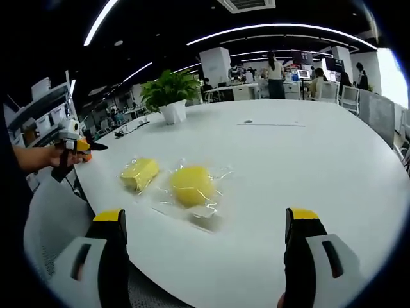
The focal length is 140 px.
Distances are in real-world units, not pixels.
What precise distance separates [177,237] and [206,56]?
584.3 cm

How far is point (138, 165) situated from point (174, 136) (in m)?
0.28

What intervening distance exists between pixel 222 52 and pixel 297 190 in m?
5.62

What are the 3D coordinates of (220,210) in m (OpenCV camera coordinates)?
(0.024, 0.098, 0.213)

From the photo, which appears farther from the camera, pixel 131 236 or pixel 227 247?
pixel 131 236

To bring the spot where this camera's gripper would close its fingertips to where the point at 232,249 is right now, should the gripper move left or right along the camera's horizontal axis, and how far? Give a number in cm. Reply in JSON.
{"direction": "right", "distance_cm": 2.4}

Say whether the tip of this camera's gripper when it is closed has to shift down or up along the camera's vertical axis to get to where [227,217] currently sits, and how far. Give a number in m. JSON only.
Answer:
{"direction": "down", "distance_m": 0.050}

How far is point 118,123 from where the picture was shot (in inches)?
195.82

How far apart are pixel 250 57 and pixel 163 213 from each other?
6734 millimetres

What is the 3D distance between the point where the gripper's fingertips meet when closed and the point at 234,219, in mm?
87

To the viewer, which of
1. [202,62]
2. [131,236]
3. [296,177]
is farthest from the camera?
[202,62]

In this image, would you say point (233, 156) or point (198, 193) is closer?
point (198, 193)

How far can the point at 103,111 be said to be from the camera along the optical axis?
4726mm

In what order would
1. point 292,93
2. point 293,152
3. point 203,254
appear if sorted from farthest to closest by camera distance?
point 292,93 → point 293,152 → point 203,254

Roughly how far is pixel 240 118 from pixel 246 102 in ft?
1.20

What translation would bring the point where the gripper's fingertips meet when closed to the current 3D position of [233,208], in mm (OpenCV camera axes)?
(35, 39, 83)

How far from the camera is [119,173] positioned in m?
0.41

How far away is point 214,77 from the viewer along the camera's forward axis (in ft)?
15.75

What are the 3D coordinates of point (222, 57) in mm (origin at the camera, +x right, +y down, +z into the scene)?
(643, -3650, 4278)

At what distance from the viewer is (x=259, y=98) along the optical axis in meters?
2.88

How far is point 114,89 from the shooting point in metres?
4.85

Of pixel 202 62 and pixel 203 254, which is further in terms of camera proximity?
pixel 202 62

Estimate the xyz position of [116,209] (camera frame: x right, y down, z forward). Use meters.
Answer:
(-0.214, 0.138, 0.251)

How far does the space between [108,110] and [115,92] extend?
0.93 m

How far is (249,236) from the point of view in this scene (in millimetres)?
157

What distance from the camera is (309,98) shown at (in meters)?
2.55

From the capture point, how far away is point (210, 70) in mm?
4733
